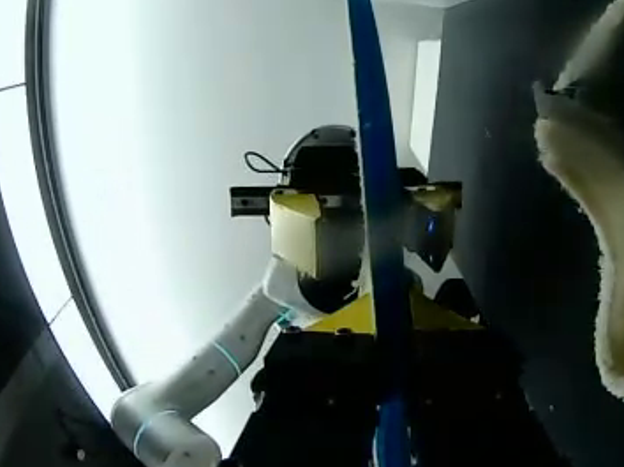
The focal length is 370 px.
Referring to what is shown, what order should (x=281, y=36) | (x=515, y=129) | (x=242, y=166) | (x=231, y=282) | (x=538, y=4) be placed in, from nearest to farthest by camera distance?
(x=538, y=4) → (x=515, y=129) → (x=281, y=36) → (x=242, y=166) → (x=231, y=282)

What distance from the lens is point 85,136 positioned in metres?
1.604

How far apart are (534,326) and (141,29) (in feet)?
5.605

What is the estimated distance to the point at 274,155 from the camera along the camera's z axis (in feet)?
5.130

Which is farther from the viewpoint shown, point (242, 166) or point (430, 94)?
point (242, 166)

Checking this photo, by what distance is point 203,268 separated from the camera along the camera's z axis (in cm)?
187.7

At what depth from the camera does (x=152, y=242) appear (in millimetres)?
1836

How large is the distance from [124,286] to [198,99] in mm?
1227

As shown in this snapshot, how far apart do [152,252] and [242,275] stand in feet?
1.660

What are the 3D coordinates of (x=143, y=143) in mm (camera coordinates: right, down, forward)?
(-806, -373, 1587)

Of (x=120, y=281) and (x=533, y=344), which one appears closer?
(x=533, y=344)

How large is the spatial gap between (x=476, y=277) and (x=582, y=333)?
0.221 m

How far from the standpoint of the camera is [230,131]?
152.6cm

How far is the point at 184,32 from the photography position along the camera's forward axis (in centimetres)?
133.1

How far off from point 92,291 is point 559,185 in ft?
8.265

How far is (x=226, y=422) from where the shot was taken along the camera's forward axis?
2263mm

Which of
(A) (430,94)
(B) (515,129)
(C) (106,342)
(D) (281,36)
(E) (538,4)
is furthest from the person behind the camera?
(C) (106,342)

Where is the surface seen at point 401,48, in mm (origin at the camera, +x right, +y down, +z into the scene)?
(331, -723, 1297)

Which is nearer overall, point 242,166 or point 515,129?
point 515,129

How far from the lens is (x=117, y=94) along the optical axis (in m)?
1.485

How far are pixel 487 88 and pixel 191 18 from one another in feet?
4.496

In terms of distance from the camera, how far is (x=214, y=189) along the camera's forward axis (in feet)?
5.453

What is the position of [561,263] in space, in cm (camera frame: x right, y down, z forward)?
(18.9, 3.1, 24.2)
